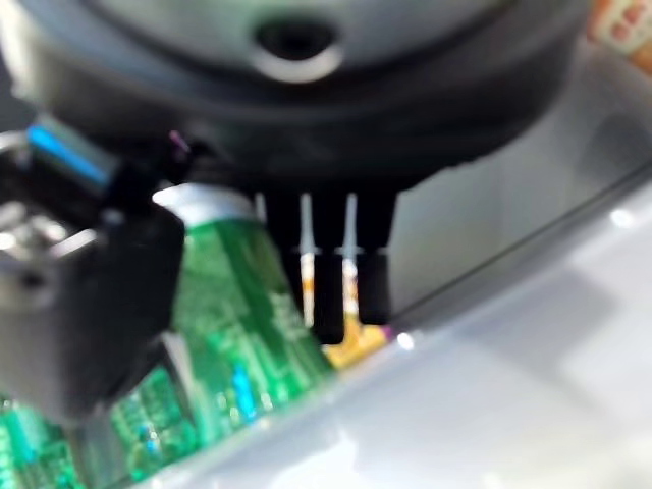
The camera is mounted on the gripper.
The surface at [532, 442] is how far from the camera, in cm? Approximately 6.5 cm
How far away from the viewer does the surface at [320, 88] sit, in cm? Approximately 4.6 cm
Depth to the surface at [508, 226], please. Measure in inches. Approximately 9.9 in
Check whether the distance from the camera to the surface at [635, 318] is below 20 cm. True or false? True
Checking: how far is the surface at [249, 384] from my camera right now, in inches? Approximately 2.7 in
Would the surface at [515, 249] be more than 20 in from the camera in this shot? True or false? False
